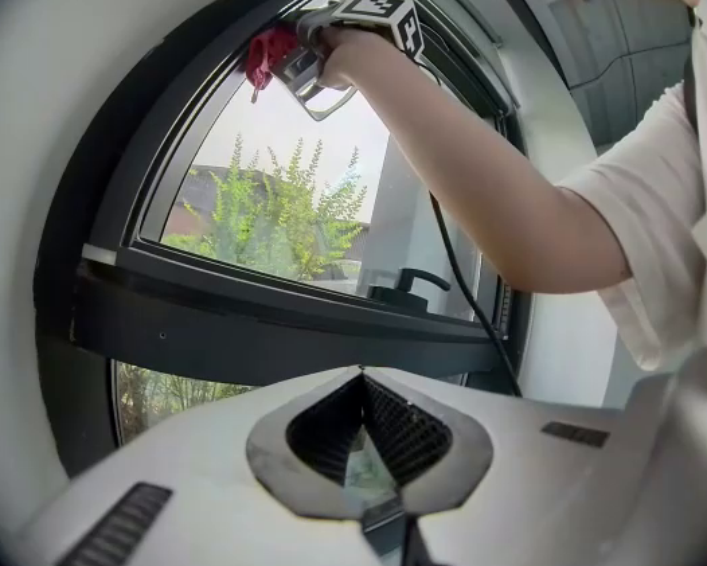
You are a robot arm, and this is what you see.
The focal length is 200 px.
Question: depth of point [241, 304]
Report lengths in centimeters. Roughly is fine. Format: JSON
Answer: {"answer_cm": 15}

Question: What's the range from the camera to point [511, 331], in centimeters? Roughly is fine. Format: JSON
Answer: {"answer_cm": 43}

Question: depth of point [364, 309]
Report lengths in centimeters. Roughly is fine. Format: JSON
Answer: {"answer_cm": 21}

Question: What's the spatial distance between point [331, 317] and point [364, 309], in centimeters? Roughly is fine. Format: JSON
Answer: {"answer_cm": 4}

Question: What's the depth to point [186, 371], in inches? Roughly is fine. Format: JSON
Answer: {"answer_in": 5}

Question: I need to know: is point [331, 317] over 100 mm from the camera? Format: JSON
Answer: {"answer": true}

